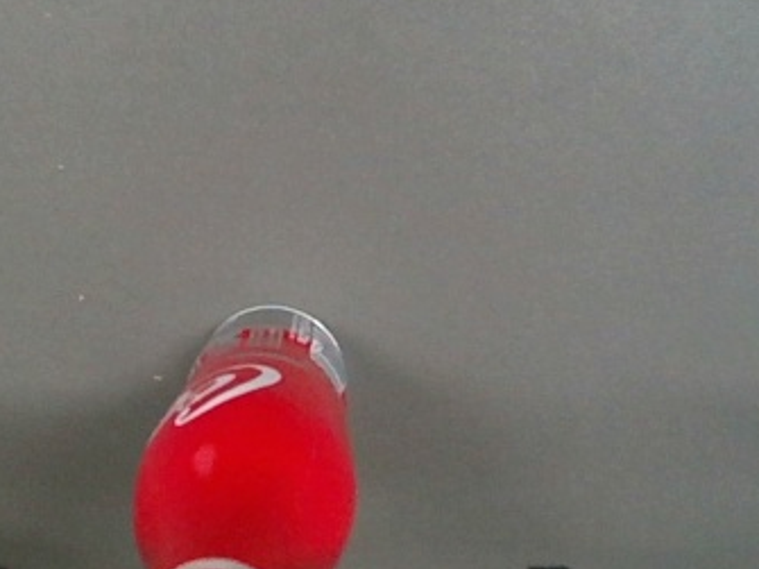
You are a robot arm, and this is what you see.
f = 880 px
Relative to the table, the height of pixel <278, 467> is one hundred twenty-six millimetres.
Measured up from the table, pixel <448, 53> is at zero millimetres.
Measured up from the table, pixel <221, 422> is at one hundred fourteen millimetres.
